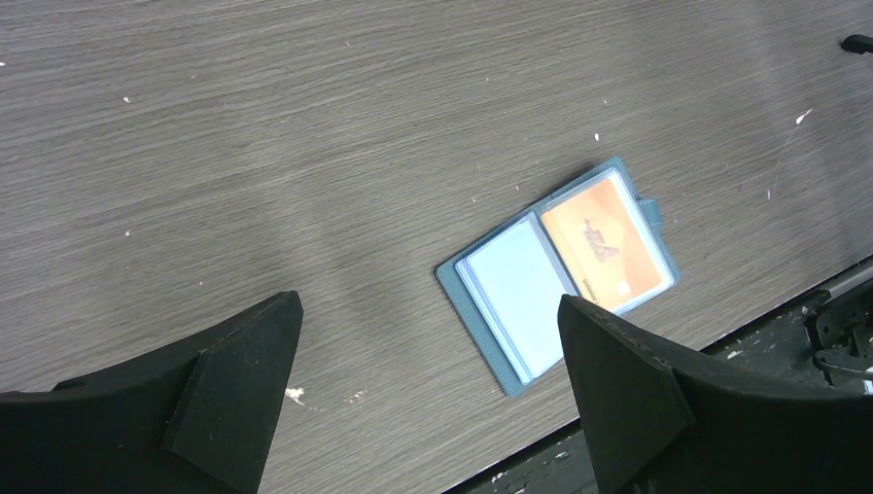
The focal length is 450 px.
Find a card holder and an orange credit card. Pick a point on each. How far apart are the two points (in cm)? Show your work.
Card holder: at (511, 275), depth ~ 29.4 cm
Orange credit card: at (604, 249), depth ~ 30.8 cm
Gap in the image plane ~ 7.0 cm
Depth gap = 30.8 - 29.4 = 1.4 cm
Distance = sqrt(gap in the image plane**2 + depth gap**2) = sqrt(7.0**2 + 1.4**2) = 7.1 cm
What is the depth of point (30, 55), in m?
0.23
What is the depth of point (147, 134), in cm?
24.3
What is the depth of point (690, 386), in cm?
7.4
